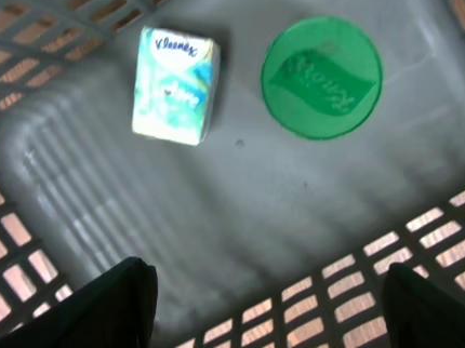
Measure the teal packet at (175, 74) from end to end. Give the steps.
Actual size ≈ 7.3 cm
Endpoints: (165, 138), (182, 34)
Size in the image = sqrt((182 - 165)^2 + (138 - 34)^2) = 105 px
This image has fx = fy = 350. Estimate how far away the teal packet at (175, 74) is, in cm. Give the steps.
Distance from the camera = focal length * actual size / size in the image = 350 * 7.3 / 105 = 24.3 cm
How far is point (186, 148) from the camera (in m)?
0.279
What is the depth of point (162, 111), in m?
0.245
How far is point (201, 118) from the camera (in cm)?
24.8
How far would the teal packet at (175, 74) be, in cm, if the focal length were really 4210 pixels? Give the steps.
Distance from the camera = focal length * actual size / size in the image = 4210 * 7.3 / 105 = 292.7 cm
